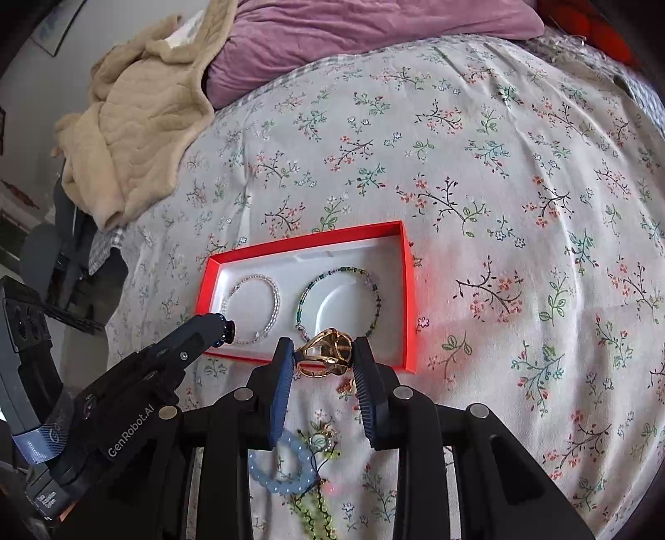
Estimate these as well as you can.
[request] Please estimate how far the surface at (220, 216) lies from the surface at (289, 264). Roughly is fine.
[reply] 190 mm.
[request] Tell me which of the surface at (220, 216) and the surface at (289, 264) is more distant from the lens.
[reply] The surface at (220, 216).
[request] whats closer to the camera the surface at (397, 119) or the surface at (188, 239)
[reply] The surface at (397, 119).
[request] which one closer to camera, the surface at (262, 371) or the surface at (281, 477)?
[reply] The surface at (262, 371).
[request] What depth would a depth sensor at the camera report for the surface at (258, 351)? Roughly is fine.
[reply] 191 mm.
